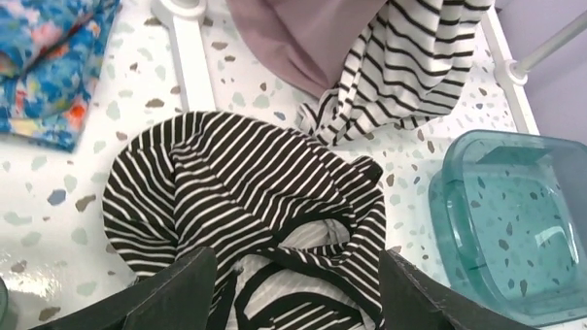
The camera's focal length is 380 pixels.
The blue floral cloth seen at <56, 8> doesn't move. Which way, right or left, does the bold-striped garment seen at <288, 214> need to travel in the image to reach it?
left

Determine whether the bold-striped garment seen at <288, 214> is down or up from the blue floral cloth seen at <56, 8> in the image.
down

